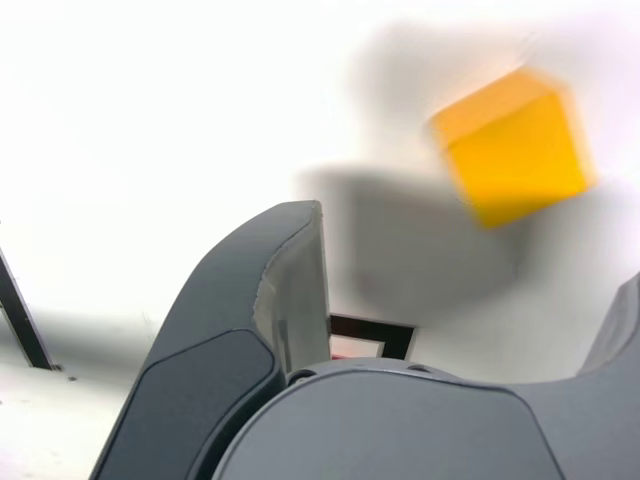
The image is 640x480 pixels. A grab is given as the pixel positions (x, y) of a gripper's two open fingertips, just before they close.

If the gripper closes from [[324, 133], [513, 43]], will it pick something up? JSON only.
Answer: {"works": false, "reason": "slips"}

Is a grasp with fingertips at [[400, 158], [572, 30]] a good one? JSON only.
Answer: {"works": true}

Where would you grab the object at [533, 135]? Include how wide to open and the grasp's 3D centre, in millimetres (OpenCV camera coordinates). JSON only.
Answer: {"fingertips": [[426, 175], [577, 101]], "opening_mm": 62, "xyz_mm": [73, -41, 158]}

